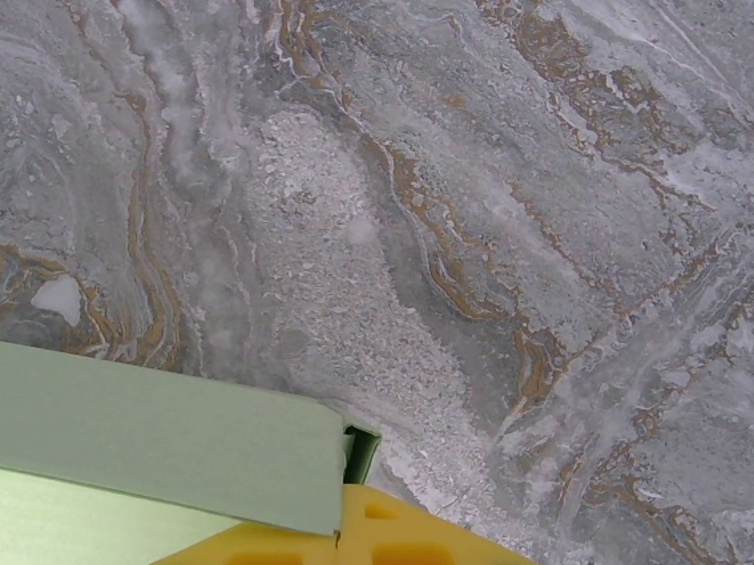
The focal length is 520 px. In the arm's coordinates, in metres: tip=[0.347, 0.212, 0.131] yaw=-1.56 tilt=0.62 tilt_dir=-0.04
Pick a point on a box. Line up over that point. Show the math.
Box: at (101, 427)
Spot straight below the gripper: (323, 461)
Error right in the image ~ -0.042 m
Error up in the image ~ 0.016 m
Image right, in the arm's axes = (cos(yaw), sin(yaw)) = (cos(-1.56), sin(-1.56)) = (0.011, -1.000)
Image up, in the arm's axes = (-sin(yaw), cos(yaw)) = (1.000, 0.011)
Move = error right * image right + error up * image up = -0.042 * (0.011, -1.000) + 0.016 * (1.000, 0.011) = (0.016, 0.042) m
Goal = tip + move = (0.347, 0.212) + (0.016, 0.042) = (0.363, 0.254) m
Length of the move = sqrt(0.016**2 + 0.042**2) = 0.045 m
Lined up already (within 0.02 m)? 0.045 >= 0.02, so no
